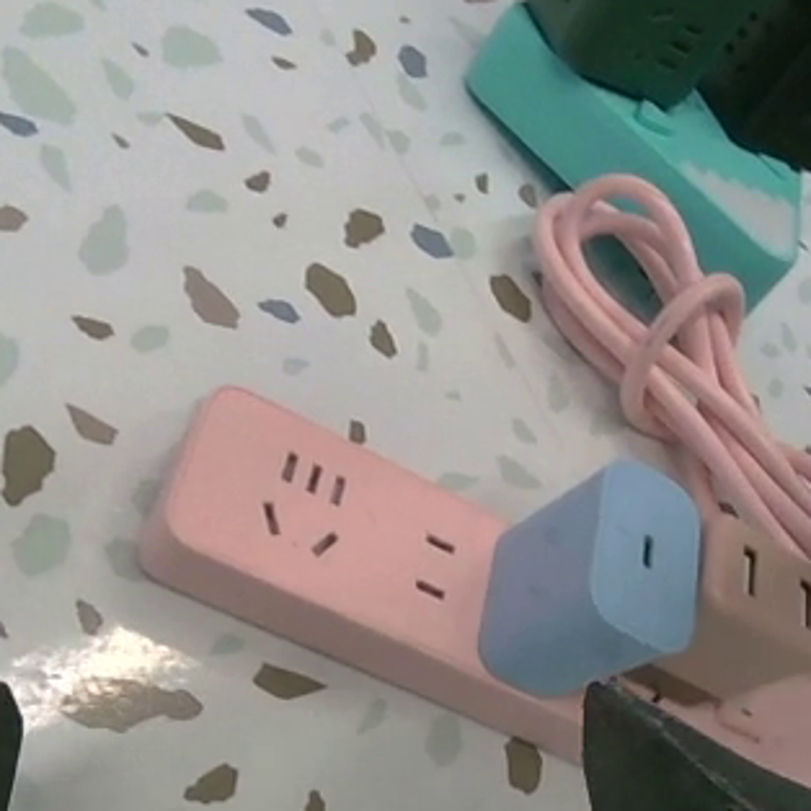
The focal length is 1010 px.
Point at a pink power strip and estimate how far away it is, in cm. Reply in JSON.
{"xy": [287, 528], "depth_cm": 22.4}
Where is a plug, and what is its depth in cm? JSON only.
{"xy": [590, 595], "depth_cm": 20.3}
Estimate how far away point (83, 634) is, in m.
0.221
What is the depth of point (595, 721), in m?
0.142
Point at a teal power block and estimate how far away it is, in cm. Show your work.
Position in the image: (734, 195)
Edge pixels: (487, 43), (797, 249)
Span in pixels = sqrt((797 - 487)^2 + (249 - 43)^2) = 372 px
Real span ≈ 12.9 cm
Depth = focal length * real span / span in pixels = 1010 * 12.9 / 372 = 35.0 cm
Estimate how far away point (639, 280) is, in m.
0.372
